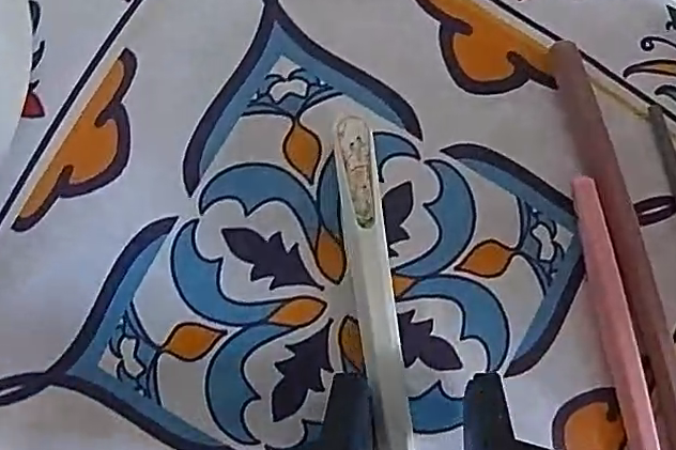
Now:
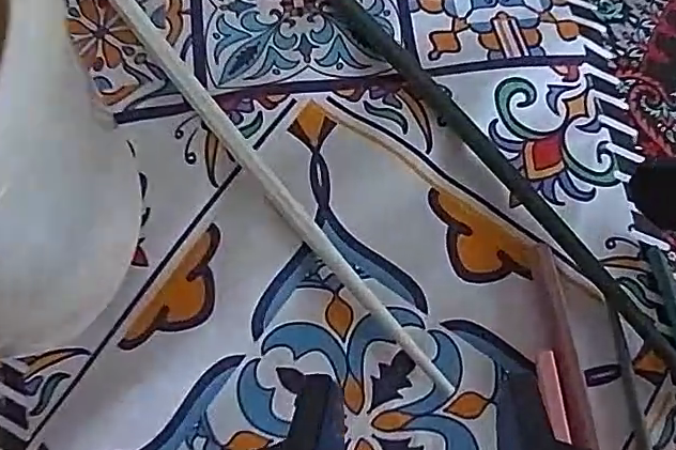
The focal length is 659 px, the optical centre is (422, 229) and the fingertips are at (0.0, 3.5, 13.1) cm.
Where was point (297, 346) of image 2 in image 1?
[247, 197]
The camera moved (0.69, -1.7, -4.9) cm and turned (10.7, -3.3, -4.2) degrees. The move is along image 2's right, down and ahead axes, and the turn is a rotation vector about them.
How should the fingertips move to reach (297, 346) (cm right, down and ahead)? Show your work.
Match in image 1: (247, 197)
Lens distortion: too large to triangulate
Depth by eye: about 17.9 cm
Right of the camera: about -3.5 cm
Down from the camera: about 3.3 cm
Offset = (right, down, depth) - fingertips = (-3.5, 3.3, 17.9) - (0.0, 3.5, 13.1) = (-3.5, -0.2, 4.8) cm
Is that point where the fingertips would close? no
